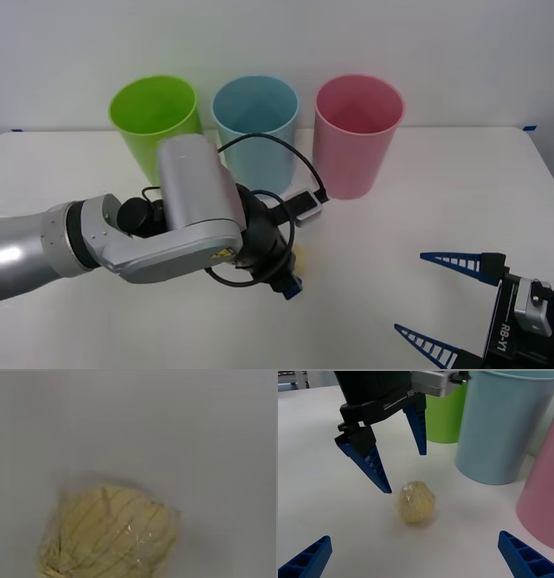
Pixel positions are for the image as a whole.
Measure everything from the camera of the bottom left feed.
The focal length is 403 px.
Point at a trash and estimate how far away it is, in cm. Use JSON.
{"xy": [108, 546], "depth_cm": 17.2}
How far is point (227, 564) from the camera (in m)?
0.228
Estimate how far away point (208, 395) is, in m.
0.228
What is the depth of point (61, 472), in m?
0.232
